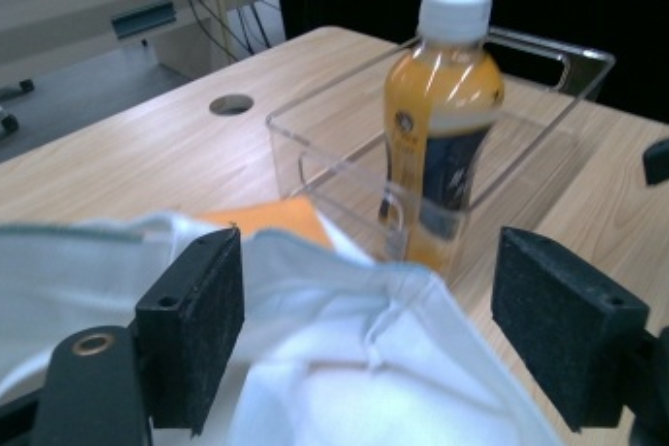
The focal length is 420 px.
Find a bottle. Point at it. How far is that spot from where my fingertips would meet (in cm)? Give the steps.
Where the fingertips would meet: pixel (365, 257), depth ≈ 11.2 cm
Bottle: pixel (445, 80), depth ≈ 19.9 cm
Forward = object depth - fingertip depth = 19.9 - 11.2 = 8.7 cm
Right of the fingertips ≈ 4.6 cm
Down from the fingertips ≈ -7.9 cm
Distance = √(forward² + right² + down²) = √(8.7² + 4.6² + (-7.9)²) = 12.6 cm
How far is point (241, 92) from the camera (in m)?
0.49
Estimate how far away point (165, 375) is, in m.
0.07
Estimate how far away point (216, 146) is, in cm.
40.8
